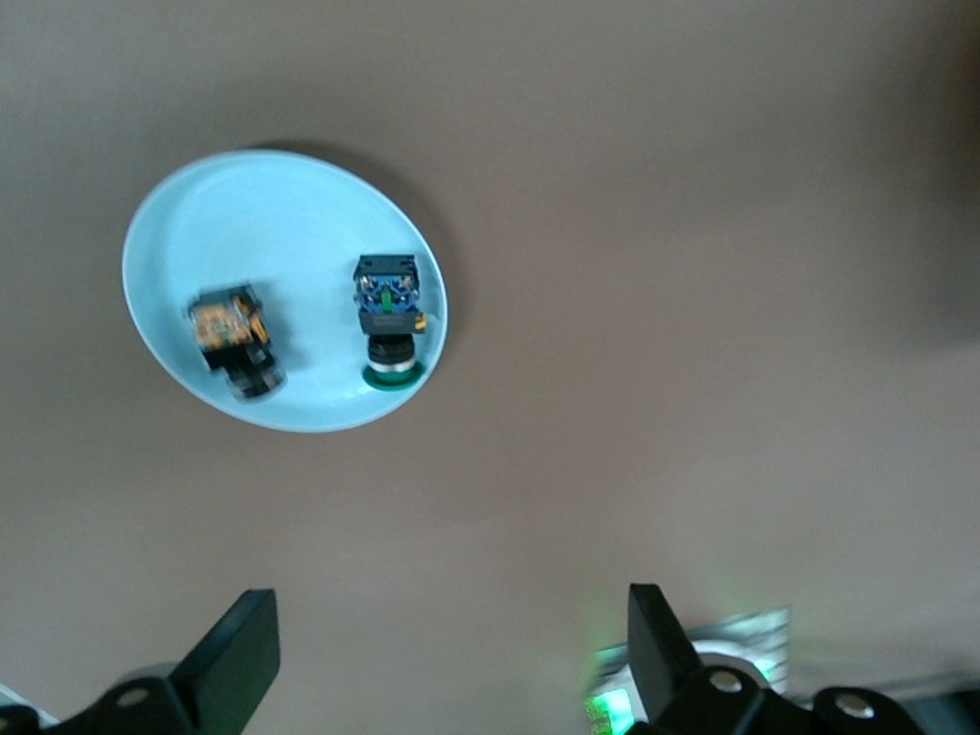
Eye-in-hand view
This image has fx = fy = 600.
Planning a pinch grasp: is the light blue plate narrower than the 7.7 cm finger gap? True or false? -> false
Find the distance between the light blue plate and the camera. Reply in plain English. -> About 34.0 cm.
